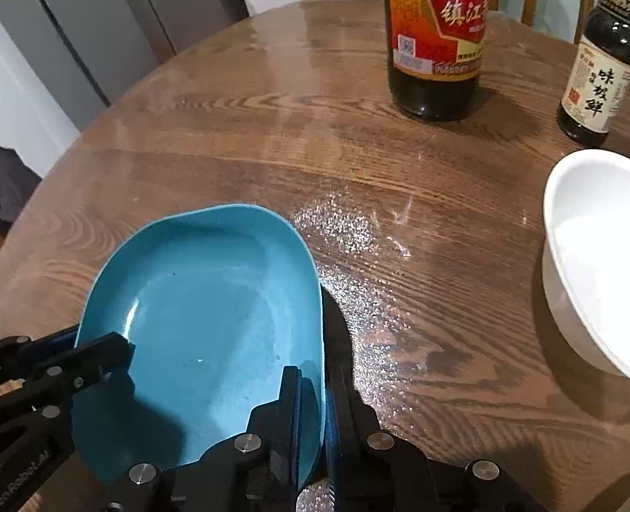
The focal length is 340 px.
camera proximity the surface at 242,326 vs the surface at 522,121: the surface at 242,326
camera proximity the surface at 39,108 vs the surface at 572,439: the surface at 572,439
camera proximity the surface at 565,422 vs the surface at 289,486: the surface at 289,486
